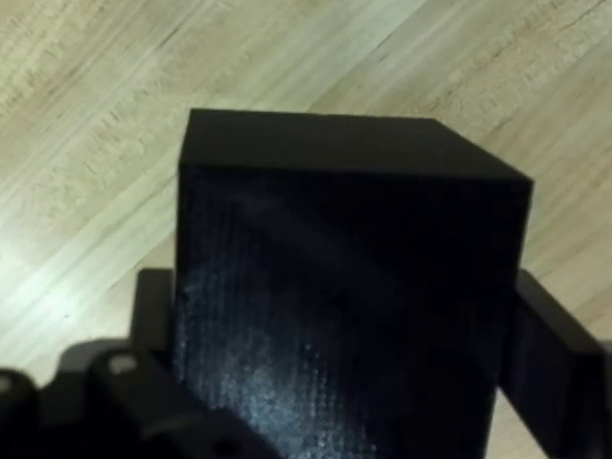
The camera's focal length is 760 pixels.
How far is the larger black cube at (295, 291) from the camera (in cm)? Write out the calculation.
Actual size ≈ 6.4 cm
Edges: (176, 285), (512, 303)
Apparent size = √((512 - 176)² + (303 - 285)²) = 336 px
Depth = focal length × actual size / apparent size = 760 × 6.4 / 336 = 14.5 cm
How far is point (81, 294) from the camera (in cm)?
32.6
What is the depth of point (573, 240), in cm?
29.5
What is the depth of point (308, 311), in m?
0.15
